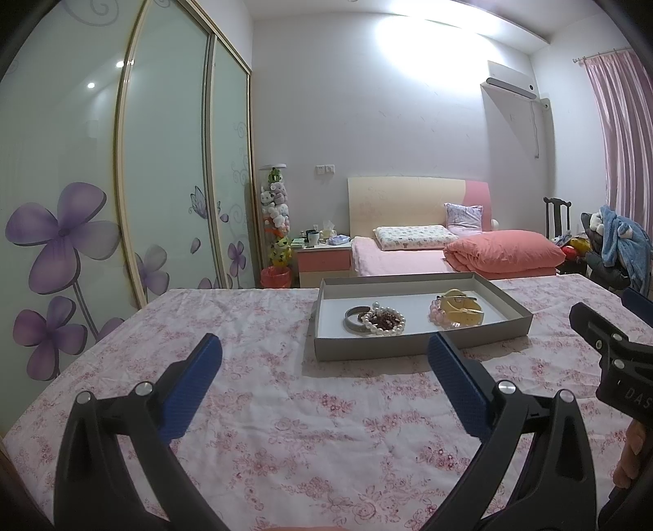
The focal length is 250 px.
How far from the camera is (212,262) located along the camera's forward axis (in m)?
1.500

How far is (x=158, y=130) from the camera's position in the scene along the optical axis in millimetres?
850

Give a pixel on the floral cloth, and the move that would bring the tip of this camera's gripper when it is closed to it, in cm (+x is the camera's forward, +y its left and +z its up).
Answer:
(286,409), offset (9.1, 4.0, -10.8)

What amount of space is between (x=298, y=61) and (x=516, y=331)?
2708mm

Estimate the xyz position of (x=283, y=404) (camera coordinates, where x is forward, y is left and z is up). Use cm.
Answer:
(22.7, 4.3, -14.2)

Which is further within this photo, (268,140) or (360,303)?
(268,140)

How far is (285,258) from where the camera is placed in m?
2.180

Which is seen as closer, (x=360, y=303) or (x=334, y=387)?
(x=334, y=387)

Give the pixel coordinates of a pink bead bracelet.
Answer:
(439, 315)

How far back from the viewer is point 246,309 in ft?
1.446

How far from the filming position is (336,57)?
6.051ft

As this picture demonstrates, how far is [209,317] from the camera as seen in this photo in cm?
41.2

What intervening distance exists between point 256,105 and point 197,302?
2286 mm

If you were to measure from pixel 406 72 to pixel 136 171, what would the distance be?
2.466 meters

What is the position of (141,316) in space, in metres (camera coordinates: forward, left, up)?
(0.405, 0.379, -0.102)

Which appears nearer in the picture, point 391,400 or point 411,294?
point 391,400

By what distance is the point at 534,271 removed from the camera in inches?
42.06

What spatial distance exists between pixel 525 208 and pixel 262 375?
10.342 feet

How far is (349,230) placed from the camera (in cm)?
231.9

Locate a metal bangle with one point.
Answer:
(352, 317)

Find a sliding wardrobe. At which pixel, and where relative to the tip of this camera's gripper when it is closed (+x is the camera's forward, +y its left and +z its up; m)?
[123, 184], offset (0.515, 0.730, 0.331)

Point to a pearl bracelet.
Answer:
(386, 327)

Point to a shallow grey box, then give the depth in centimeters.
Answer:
(412, 347), 28.5 centimeters
